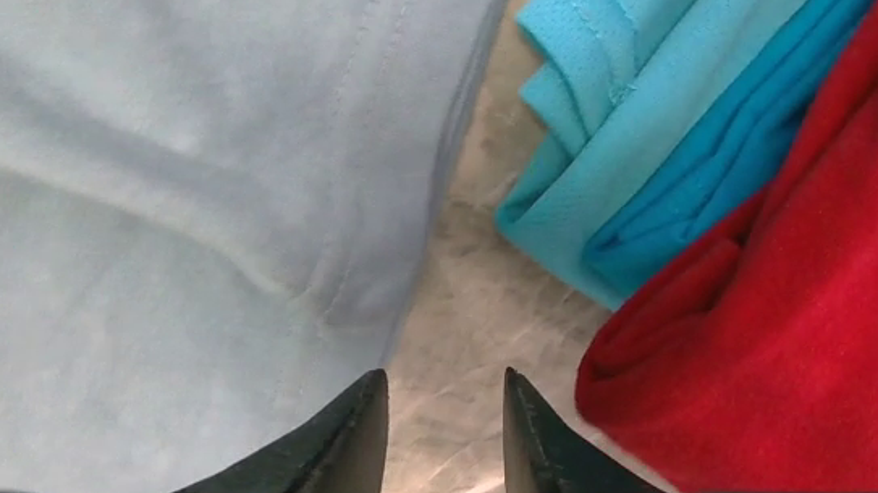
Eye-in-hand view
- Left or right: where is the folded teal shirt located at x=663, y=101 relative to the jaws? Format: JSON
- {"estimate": "right"}
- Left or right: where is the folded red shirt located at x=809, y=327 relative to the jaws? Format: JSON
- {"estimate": "right"}
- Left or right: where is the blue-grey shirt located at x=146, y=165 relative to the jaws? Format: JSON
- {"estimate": "left"}
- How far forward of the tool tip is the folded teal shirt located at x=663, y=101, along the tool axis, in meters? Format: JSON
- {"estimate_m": 0.037}
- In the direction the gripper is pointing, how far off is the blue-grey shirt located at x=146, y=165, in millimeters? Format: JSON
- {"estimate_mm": 16}
